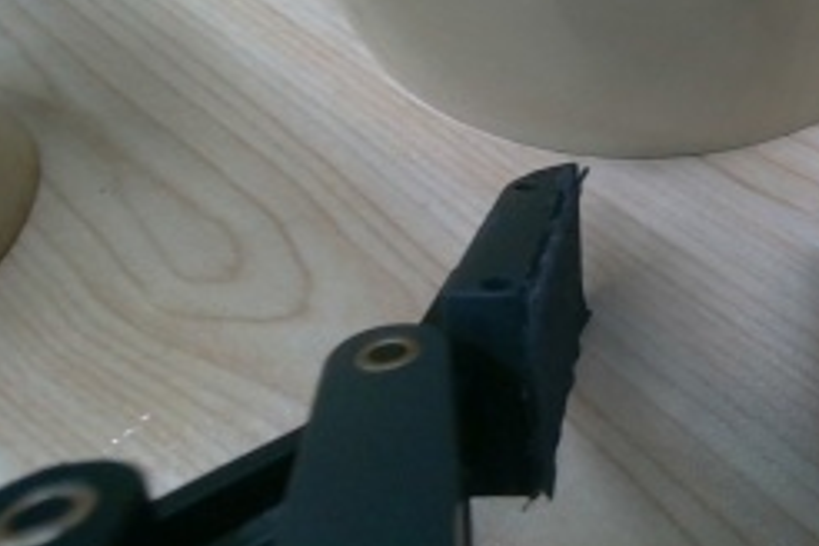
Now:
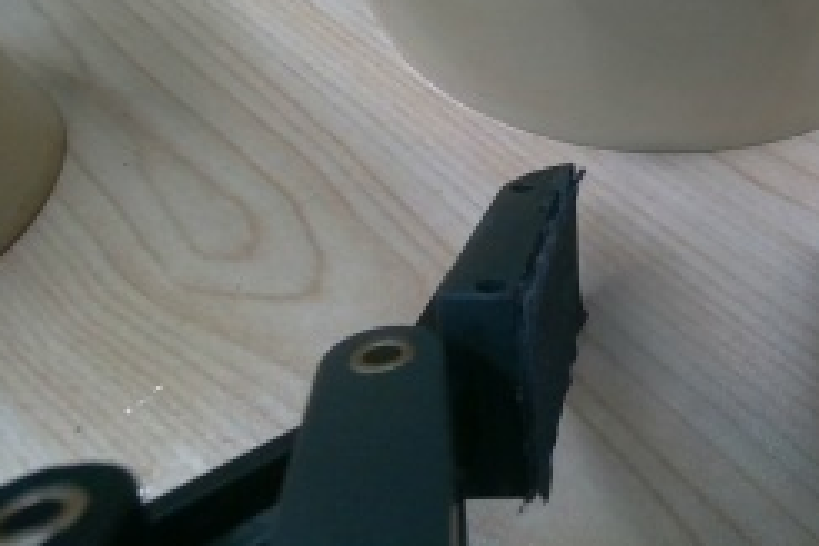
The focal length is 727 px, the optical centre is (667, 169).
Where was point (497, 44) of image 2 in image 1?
[480, 56]
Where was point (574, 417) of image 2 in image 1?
[572, 427]
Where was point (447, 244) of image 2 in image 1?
[436, 258]
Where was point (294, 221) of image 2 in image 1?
[279, 241]
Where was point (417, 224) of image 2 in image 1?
[405, 240]
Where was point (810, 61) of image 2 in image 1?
[795, 62]
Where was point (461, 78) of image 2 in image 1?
[443, 89]
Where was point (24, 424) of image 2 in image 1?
[7, 460]
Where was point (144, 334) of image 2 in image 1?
[129, 362]
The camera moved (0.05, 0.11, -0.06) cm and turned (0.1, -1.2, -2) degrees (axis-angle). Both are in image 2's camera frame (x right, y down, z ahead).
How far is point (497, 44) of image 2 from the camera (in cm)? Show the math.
Same point in image 1: (480, 56)
Lens distortion: small
Without the rotation = (480, 56) rotated by (-0.1, 1.2, 2) degrees = (500, 52)
Shift in y = 52 - 44 = 8 px, too small to triangulate
Depth by eye ≈ 10.6 cm
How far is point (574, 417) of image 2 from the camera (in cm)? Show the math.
Same point in image 1: (572, 427)
Lens distortion: small
Without the rotation = (572, 427) rotated by (-0.1, 1.2, 2) degrees = (578, 425)
Shift in y = 425 - 417 = 8 px, too small to triangulate
Depth by eye ≈ 10.1 cm
